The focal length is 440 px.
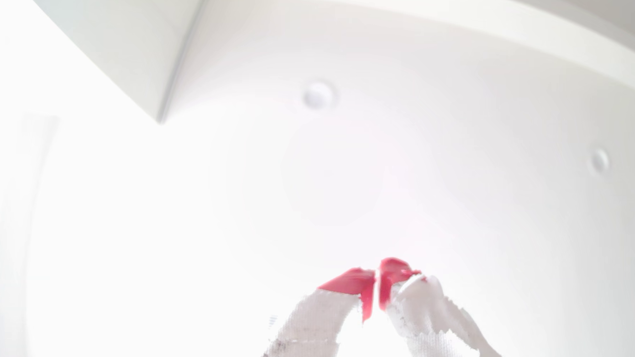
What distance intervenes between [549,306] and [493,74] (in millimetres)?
224

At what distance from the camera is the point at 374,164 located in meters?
0.367

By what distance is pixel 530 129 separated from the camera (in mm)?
364

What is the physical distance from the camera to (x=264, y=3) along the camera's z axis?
39.8 centimetres

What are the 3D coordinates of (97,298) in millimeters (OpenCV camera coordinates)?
(-218, 117, 363)

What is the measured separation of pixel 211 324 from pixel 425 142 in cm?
24.2

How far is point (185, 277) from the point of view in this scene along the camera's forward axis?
1.180ft

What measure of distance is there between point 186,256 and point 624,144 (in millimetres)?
449

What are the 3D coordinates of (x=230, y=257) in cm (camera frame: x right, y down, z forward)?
(-7.4, 6.7, 36.0)

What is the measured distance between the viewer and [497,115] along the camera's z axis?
1.209ft

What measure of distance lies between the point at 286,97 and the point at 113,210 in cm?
19.5

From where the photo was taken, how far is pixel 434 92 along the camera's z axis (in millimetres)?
375

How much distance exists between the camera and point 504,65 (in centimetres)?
37.8

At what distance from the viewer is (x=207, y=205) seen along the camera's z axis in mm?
369

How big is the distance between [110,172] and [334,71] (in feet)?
0.767

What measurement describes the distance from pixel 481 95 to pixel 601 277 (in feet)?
0.709

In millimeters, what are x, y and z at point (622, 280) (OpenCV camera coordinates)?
(305, 103, 331)

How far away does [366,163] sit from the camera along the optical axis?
0.367 m
